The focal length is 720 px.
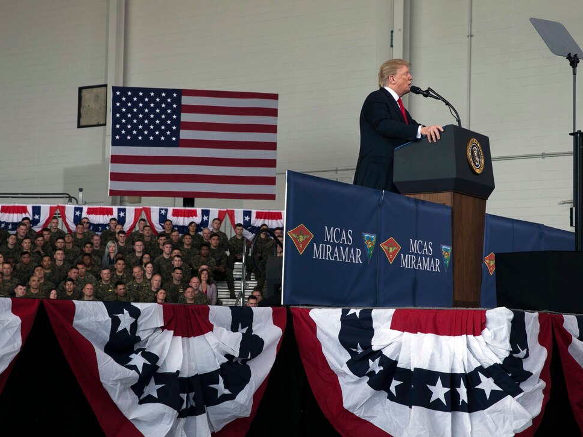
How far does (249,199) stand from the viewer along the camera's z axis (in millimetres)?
11950

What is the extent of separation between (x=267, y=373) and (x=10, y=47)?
13.9 meters

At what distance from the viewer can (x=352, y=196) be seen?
3564 millimetres

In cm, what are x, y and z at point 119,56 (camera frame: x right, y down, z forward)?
(-337, -317, 1398)

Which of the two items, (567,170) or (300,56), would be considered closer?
(567,170)

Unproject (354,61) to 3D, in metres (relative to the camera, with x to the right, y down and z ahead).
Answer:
(1.07, -2.69, 12.27)

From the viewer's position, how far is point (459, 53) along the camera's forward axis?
11411mm

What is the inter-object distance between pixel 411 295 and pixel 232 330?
4.03 ft

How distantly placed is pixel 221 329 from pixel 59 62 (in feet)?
42.8

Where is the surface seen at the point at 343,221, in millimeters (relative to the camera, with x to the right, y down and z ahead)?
(257, 15, 3519)

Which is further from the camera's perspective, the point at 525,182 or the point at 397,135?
the point at 525,182

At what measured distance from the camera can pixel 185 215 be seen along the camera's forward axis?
452 inches

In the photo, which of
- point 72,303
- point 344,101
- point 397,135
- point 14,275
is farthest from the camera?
point 344,101

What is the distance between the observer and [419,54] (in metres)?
11.7

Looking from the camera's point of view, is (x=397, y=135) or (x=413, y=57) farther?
(x=413, y=57)

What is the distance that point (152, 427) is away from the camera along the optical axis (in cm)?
264

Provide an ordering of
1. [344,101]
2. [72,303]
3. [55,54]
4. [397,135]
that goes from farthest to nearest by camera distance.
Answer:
[55,54] > [344,101] > [397,135] > [72,303]

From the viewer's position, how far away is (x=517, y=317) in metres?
2.91

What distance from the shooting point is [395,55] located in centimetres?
1177

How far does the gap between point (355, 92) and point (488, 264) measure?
24.2ft

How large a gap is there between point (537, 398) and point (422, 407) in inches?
22.2

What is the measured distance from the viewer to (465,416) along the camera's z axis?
2.82 meters

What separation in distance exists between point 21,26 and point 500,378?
1455 cm
